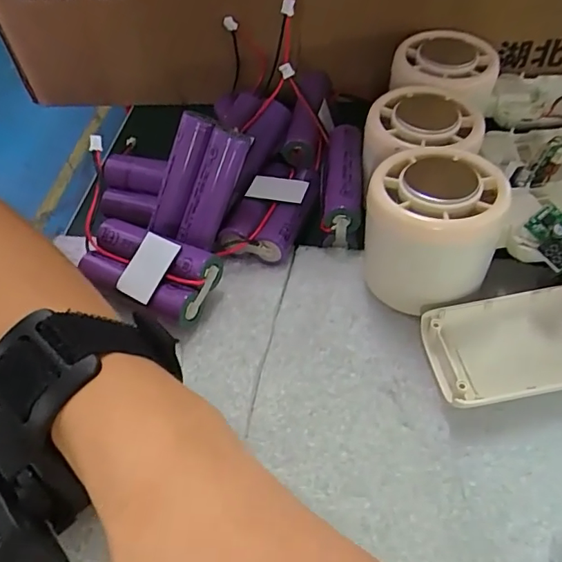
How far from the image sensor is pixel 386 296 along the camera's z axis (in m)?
0.234

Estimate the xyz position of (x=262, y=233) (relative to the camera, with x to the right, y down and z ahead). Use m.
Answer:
(-0.009, -0.023, 0.251)

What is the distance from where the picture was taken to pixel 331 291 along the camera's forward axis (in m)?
0.245

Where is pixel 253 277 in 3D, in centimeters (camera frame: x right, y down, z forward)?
(-1.4, -0.2, 25.6)

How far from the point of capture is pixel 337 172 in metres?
0.263

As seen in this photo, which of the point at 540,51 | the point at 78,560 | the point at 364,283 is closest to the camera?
the point at 78,560

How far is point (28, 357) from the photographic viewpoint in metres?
0.161

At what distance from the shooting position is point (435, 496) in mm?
189

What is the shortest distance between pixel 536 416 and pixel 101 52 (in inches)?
12.74

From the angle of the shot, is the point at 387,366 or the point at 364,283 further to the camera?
the point at 364,283

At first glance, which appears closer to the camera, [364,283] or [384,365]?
[384,365]

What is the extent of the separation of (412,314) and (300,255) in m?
0.064

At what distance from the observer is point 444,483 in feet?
0.627

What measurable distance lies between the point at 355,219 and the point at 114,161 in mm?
140

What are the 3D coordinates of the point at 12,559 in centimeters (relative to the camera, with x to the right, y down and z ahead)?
(-7.9, 8.2, 15.3)

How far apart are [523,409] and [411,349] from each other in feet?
0.159

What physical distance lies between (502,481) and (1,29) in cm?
38.2

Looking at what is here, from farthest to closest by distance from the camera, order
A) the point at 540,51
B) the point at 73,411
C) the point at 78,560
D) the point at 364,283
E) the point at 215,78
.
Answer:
the point at 215,78 → the point at 540,51 → the point at 364,283 → the point at 78,560 → the point at 73,411

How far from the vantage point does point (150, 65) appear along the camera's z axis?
1.121ft

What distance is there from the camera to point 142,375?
168 mm

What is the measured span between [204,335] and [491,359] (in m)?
0.124

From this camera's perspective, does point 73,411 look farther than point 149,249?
No

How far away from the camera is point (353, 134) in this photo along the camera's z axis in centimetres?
27.4
